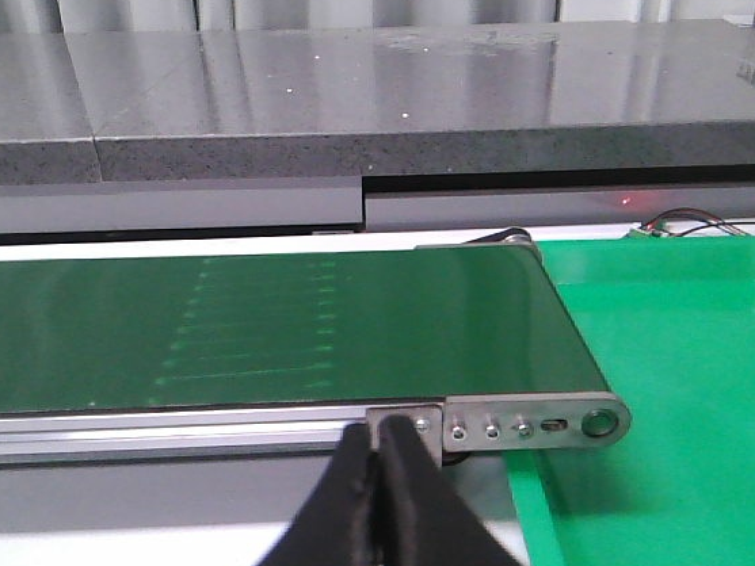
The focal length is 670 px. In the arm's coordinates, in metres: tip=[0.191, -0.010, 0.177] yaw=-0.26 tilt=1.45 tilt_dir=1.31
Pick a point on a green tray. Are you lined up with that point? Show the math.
Green tray: at (675, 386)
Going straight down, the gripper lands: below the picture
Offset right in the picture ≈ 0.174 m
Offset up in the picture ≈ 0.241 m
Picture right, in the arm's axes = (cos(yaw), sin(yaw)) = (cos(-0.26), sin(-0.26)) = (0.966, -0.257)
Picture up, in the arm's axes = (-sin(yaw), cos(yaw)) = (0.257, 0.966)
Move = offset right · picture right + offset up · picture up = 0.174 · (0.966, -0.257) + 0.241 · (0.257, 0.966) = (0.230, 0.188) m
New position = tip + move = (0.191, -0.010) + (0.230, 0.188) = (0.421, 0.178) m
Length of the move = √(0.230² + 0.188²) = 0.297 m
Lined up (within 0.02 m)? 0.297 ≥ 0.02, so no
